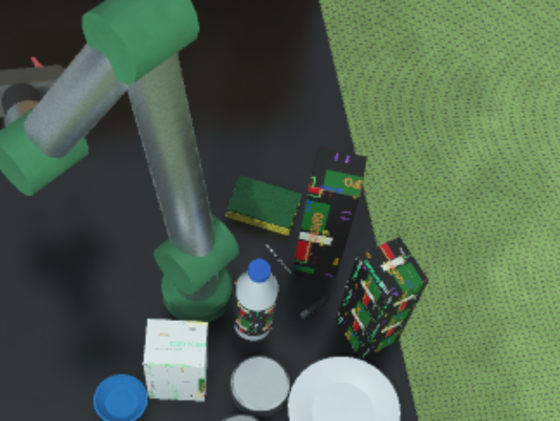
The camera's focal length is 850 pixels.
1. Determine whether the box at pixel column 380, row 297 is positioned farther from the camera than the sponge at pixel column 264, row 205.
No.
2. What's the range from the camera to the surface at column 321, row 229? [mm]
Approx. 1231 millimeters.
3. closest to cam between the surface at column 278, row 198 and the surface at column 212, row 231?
The surface at column 212, row 231.
